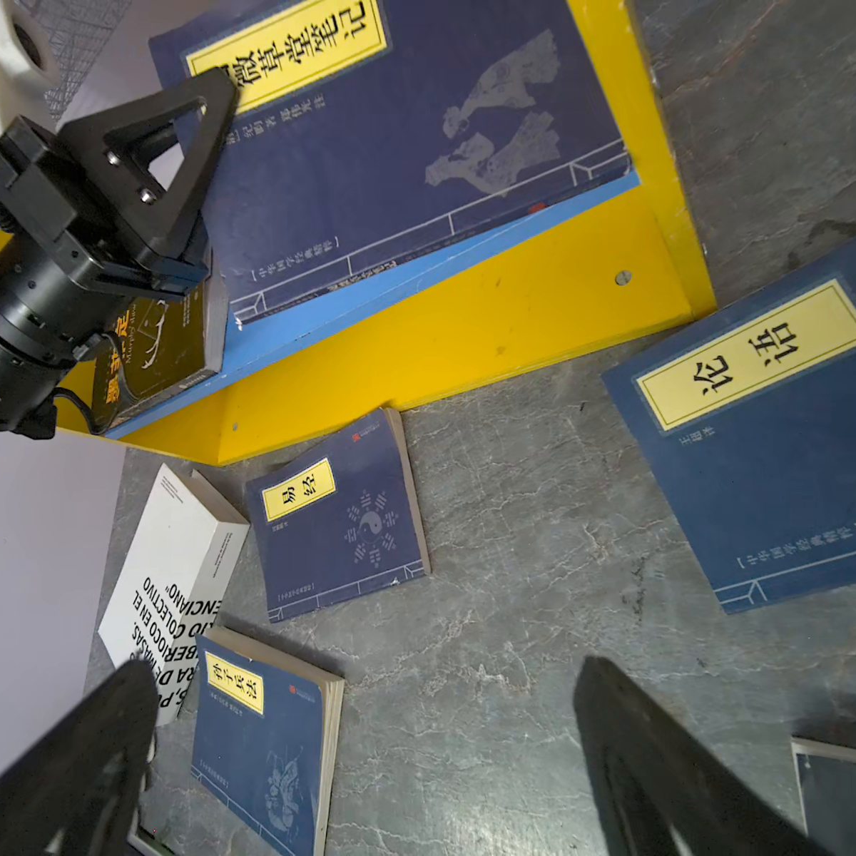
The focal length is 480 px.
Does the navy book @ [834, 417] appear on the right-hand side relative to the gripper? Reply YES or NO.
YES

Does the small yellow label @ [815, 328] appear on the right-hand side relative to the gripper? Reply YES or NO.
YES

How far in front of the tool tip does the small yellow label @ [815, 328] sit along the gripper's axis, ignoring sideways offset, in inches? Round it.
6 in

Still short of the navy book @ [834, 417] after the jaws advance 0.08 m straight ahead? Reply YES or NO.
YES

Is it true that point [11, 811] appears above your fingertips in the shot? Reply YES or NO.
NO

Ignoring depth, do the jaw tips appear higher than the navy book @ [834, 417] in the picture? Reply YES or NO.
NO

